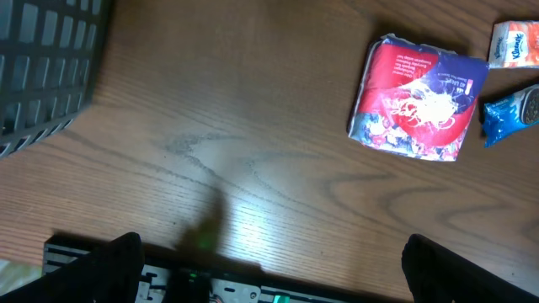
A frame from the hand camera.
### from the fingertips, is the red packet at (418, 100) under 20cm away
No

